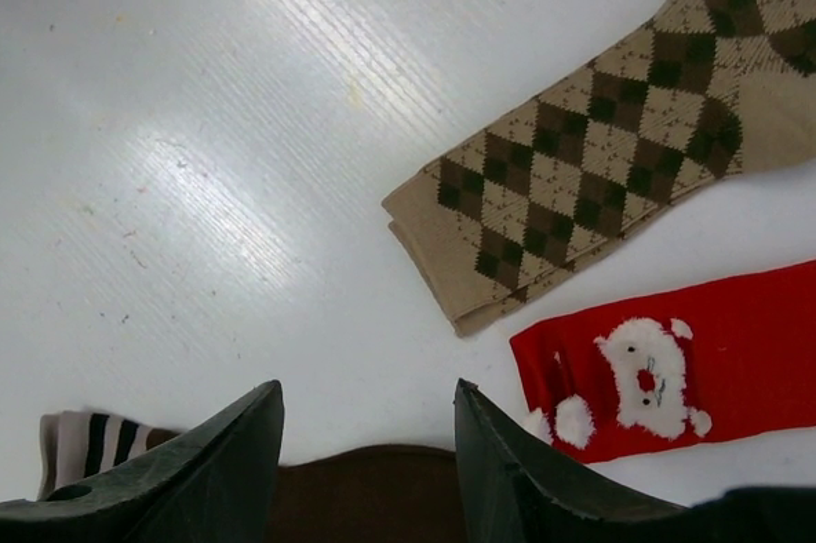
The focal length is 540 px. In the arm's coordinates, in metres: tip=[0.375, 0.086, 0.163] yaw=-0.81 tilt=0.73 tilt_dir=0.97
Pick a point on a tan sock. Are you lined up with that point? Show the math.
Tan sock: at (700, 99)
Spot straight below the gripper: (430, 316)
Gap right in the picture ≈ 0.124 m
Gap up in the picture ≈ 0.104 m
Picture right, in the arm's axes = (cos(yaw), sin(yaw)) = (cos(-0.81), sin(-0.81)) = (0.689, -0.724)
Picture up, in the arm's axes = (-sin(yaw), cos(yaw)) = (0.724, 0.689)
Move = gap right · picture right + gap up · picture up = 0.124 · (0.689, -0.724) + 0.104 · (0.724, 0.689) = (0.161, -0.018) m
New position = tip + move = (0.375, 0.086) + (0.161, -0.018) = (0.536, 0.068) m
Length of the move = √(0.161² + (-0.018)²) = 0.162 m
Lined up (within 0.02 m)? 0.162 ≥ 0.02, so no
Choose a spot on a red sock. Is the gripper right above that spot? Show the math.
Red sock: at (710, 361)
Spot straight below the gripper: (430, 316)
Gap right in the picture ≈ 0.140 m
Gap up in the picture ≈ -0.018 m
Picture right, in the arm's axes = (cos(yaw), sin(yaw)) = (cos(-0.81), sin(-0.81)) = (0.689, -0.724)
Picture up, in the arm's axes = (-sin(yaw), cos(yaw)) = (0.724, 0.689)
Move = gap right · picture right + gap up · picture up = 0.140 · (0.689, -0.724) + (-0.018) · (0.724, 0.689) = (0.083, -0.114) m
New position = tip + move = (0.375, 0.086) + (0.083, -0.114) = (0.458, -0.028) m
Length of the move = √(0.083² + (-0.114)²) = 0.141 m
Lined up (within 0.02 m)? 0.141 ≥ 0.02, so no
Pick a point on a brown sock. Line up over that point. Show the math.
Brown sock: at (367, 513)
Spot straight below the gripper: (430, 316)
Gap right in the picture ≈ -0.035 m
Gap up in the picture ≈ -0.117 m
Picture right, in the arm's axes = (cos(yaw), sin(yaw)) = (cos(-0.81), sin(-0.81)) = (0.689, -0.724)
Picture up, in the arm's axes = (-sin(yaw), cos(yaw)) = (0.724, 0.689)
Move = gap right · picture right + gap up · picture up = -0.035 · (0.689, -0.724) + (-0.117) · (0.724, 0.689) = (-0.109, -0.055) m
New position = tip + move = (0.375, 0.086) + (-0.109, -0.055) = (0.266, 0.031) m
Length of the move = √((-0.109)² + (-0.055)²) = 0.122 m
Lined up before the move (within 0.02 m)? 0.122 ≥ 0.02, so no
